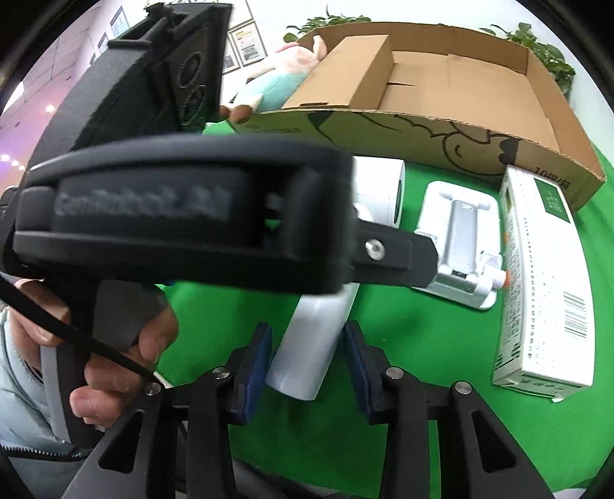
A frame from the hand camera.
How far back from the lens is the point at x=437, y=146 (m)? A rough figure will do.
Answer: 0.14 meters or so.
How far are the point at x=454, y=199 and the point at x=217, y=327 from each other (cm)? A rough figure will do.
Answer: Close to 19 centimeters.
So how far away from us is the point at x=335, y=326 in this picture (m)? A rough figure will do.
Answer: 0.11 meters, roughly.
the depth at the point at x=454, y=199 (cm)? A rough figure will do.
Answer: Estimated at 13 centimeters.
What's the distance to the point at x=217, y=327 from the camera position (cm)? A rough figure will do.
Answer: The depth is 16 centimeters.
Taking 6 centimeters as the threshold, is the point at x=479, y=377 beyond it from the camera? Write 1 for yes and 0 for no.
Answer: 1
